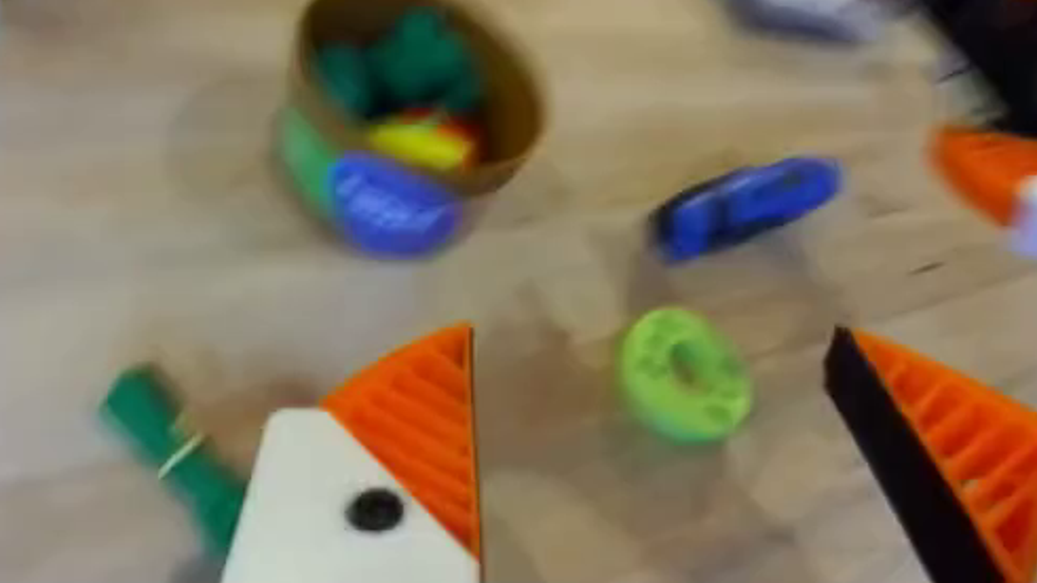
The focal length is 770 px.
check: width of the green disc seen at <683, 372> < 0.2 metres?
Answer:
Yes.
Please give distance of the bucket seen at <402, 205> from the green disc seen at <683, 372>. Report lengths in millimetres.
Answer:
About 220 millimetres.
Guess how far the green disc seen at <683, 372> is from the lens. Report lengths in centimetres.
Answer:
About 49.5 centimetres.
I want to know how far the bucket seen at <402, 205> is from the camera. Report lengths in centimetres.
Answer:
About 39.1 centimetres.
